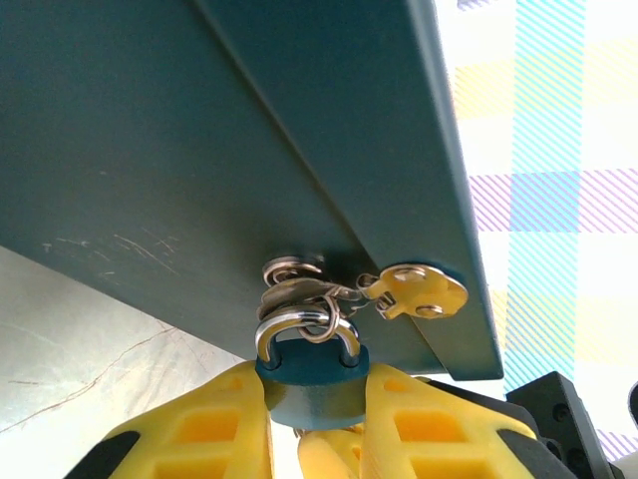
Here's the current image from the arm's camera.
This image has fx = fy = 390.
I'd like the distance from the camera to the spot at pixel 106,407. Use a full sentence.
Relative to the camera, the spot at pixel 106,407 sits at a depth of 11.5 cm.
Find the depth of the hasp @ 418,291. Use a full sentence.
Along the camera's viewing axis, the hasp @ 418,291 is 7.0 cm out.
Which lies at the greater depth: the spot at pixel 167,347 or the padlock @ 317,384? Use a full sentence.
Between the padlock @ 317,384 and the spot at pixel 167,347, the one that lies farther from the camera is the spot at pixel 167,347.
